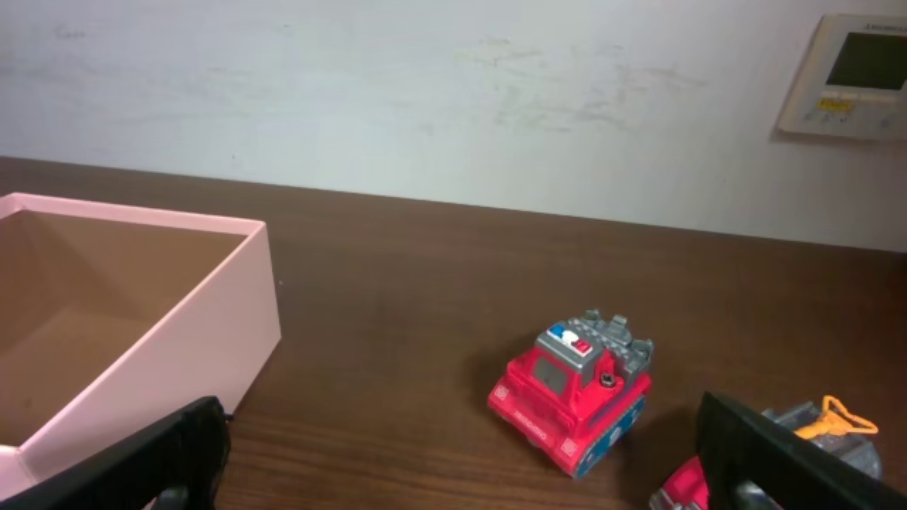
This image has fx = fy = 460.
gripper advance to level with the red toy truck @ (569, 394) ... 5 inches
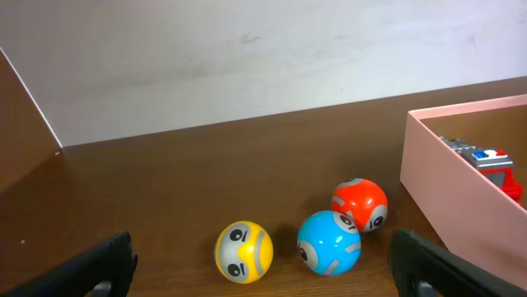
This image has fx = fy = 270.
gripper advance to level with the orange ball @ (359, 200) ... 6 inches
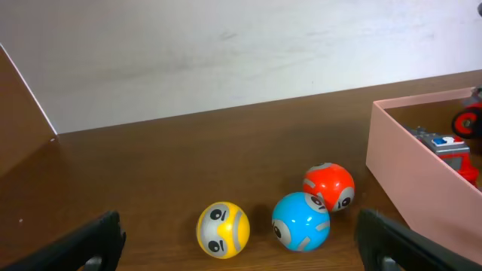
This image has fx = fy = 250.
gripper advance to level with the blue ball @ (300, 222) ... 4 inches
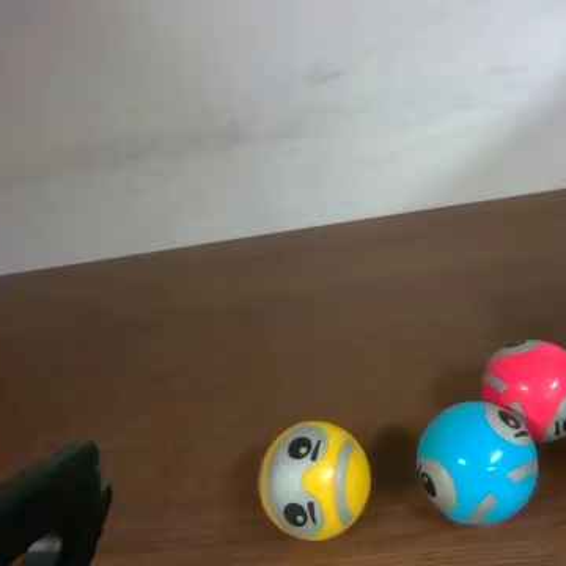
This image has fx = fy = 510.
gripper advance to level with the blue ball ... 4 inches
